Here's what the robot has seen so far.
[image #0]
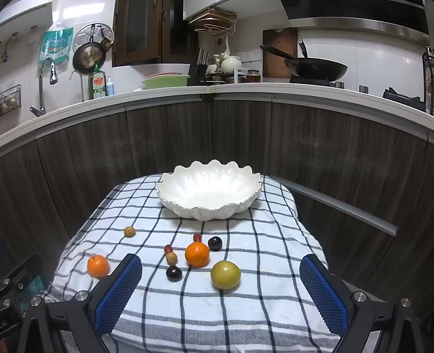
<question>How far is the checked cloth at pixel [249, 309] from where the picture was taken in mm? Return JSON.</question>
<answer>{"result_mm": 232}</answer>
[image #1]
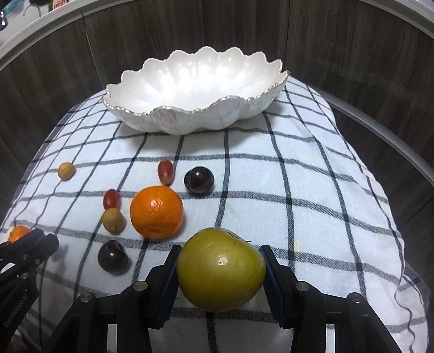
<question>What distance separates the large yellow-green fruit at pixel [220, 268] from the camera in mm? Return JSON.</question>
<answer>{"result_mm": 79}</answer>
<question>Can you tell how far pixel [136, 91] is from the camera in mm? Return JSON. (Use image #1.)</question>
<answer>{"result_mm": 314}</answer>
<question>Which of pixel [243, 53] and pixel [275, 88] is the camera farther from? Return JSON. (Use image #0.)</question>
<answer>{"result": "pixel [243, 53]"}</answer>
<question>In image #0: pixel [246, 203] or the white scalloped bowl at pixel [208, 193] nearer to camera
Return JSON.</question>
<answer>{"result": "pixel [246, 203]"}</answer>
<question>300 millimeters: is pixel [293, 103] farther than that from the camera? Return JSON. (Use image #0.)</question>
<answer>{"result": true}</answer>
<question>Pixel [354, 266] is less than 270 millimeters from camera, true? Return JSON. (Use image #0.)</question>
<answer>{"result": false}</answer>
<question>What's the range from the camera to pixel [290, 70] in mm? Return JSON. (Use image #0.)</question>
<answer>{"result_mm": 826}</answer>
